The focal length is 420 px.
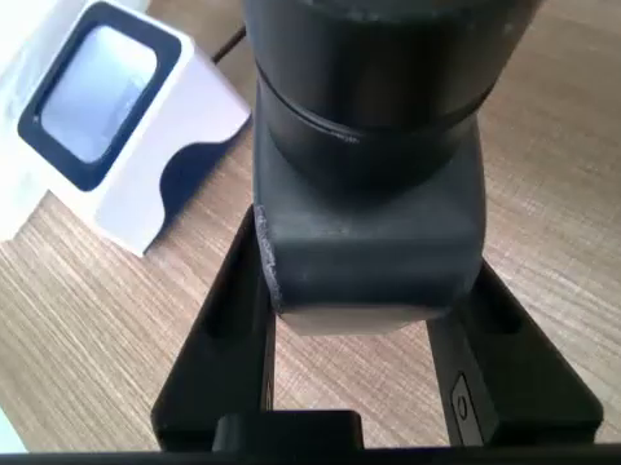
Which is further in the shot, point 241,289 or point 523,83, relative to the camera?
point 523,83

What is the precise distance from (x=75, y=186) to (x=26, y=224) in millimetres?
107

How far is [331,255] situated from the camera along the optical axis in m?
0.072

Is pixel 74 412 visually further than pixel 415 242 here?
Yes

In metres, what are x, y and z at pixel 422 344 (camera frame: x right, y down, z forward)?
(0.052, 0.052, 0.198)

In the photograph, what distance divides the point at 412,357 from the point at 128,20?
0.719 ft

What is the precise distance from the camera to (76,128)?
0.714 ft

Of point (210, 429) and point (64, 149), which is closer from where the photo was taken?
point (210, 429)

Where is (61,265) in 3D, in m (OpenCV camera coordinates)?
(-0.155, 0.021, 0.261)

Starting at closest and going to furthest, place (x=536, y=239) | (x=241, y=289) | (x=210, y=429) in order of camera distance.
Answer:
(x=210, y=429) → (x=241, y=289) → (x=536, y=239)

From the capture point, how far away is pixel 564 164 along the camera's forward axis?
7.84 inches

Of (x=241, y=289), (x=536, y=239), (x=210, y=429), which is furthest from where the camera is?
(x=536, y=239)

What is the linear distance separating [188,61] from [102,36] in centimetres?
6.9

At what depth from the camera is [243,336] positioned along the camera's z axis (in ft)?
0.269

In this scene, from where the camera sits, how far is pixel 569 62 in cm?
21.4

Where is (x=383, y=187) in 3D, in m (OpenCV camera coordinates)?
(0.012, -0.007, 0.069)

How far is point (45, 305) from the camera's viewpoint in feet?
0.839

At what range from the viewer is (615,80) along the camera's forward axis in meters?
0.205

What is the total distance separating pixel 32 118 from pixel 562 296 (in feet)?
0.916

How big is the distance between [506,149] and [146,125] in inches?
6.86

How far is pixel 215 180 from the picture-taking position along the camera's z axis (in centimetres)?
25.1

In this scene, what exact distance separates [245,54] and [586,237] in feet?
0.710

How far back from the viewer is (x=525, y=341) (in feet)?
0.261
